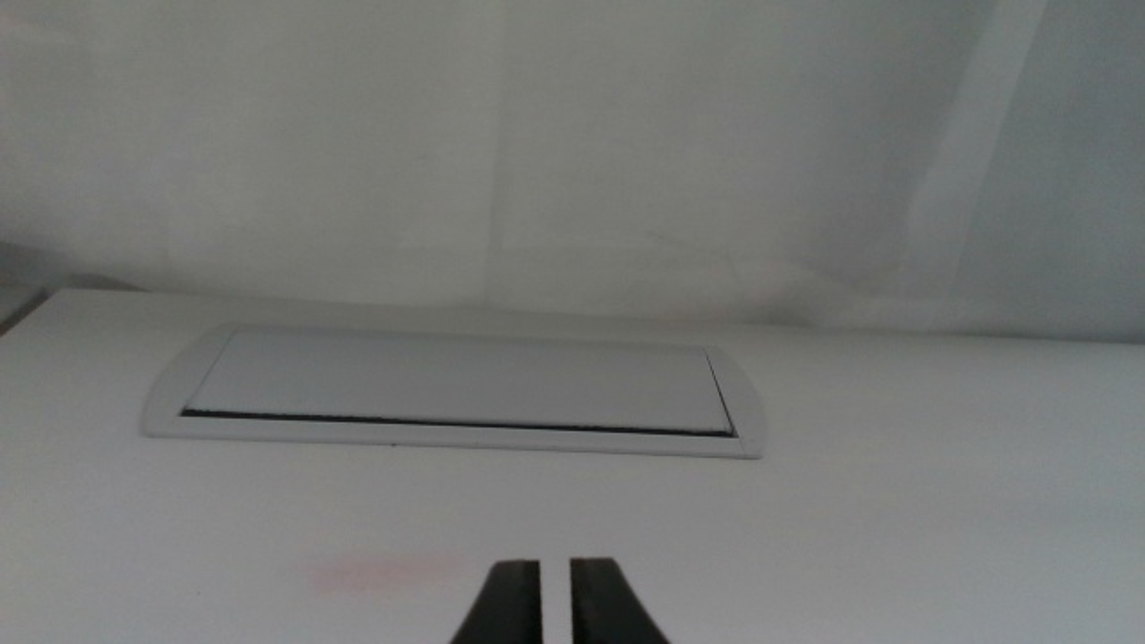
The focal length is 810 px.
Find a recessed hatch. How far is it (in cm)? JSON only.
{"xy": [269, 383], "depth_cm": 45.9}
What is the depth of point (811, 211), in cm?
54.3
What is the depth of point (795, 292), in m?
0.575
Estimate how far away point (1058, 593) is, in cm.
36.6
